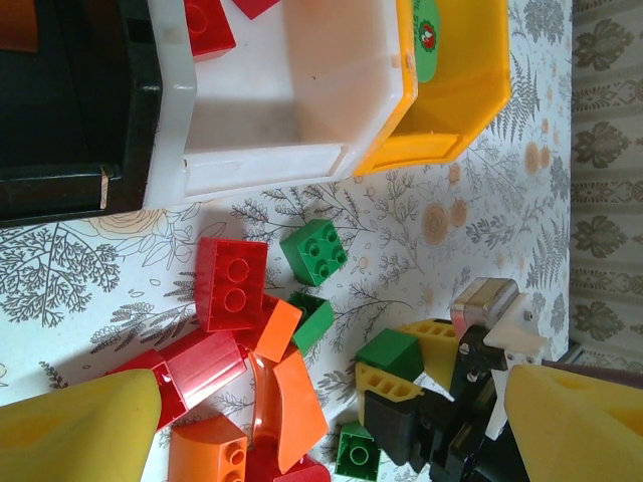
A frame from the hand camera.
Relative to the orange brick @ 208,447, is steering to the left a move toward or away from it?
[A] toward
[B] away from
A
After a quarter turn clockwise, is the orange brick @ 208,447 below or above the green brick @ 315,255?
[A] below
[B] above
B
